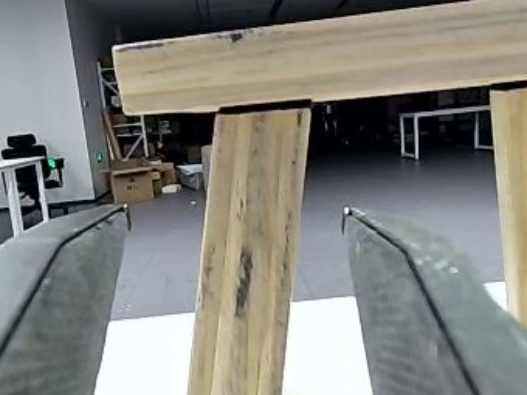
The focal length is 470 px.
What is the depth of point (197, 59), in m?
0.132
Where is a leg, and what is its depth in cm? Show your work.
Location: (258, 149)
Edges: (195, 322), (285, 331)
Span in pixels = sqrt((285 - 195)^2 + (331 - 322)^2) = 90 px
Physical span: about 2.5 cm
Distance from the camera = focal length * physical span / span in pixels = 470 * 2.5 / 90 = 13.1 cm
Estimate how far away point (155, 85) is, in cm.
13.2
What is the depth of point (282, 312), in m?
0.131
